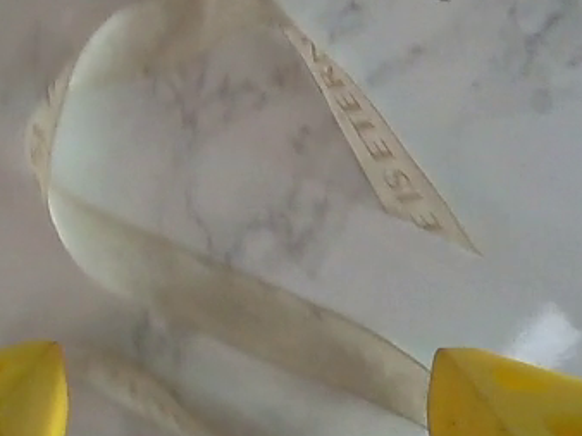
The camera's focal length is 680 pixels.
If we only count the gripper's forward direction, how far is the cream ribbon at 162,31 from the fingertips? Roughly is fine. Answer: Still 14 centimeters.
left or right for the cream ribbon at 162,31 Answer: Hmm, left.
